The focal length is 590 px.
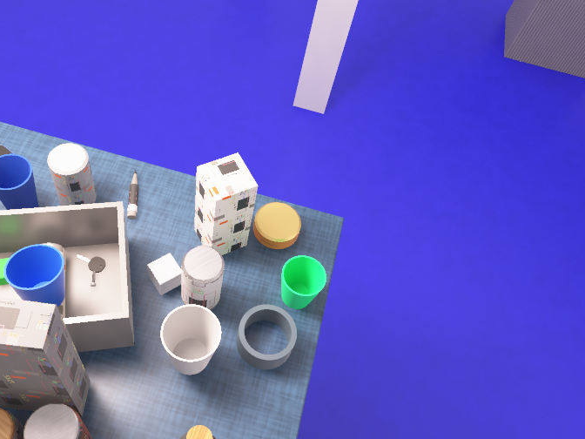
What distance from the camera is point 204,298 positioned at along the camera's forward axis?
3.064 ft

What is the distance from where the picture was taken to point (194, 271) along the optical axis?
891 mm

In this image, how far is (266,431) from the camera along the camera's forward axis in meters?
0.90

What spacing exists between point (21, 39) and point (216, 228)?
73.18 inches

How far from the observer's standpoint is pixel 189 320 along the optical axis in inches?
35.90

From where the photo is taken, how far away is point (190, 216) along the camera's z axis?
1082 mm

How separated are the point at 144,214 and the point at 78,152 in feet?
0.55

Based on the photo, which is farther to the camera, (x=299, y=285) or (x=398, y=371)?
(x=398, y=371)

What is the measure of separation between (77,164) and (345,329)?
1.18 meters

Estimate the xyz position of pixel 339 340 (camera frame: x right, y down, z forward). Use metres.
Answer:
(0.150, 0.383, 1.890)

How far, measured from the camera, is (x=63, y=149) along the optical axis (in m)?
0.97

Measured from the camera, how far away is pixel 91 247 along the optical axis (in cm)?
101.3

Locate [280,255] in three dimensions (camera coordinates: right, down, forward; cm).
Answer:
(-2.1, 6.5, 106.9)

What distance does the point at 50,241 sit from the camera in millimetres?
981

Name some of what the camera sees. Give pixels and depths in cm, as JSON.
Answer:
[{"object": "key", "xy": [94, 263], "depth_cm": 99.4}, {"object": "can", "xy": [202, 276], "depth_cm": 88.9}]

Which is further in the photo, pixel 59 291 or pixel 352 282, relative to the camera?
pixel 352 282

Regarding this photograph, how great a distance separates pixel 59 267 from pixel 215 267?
23.6 centimetres
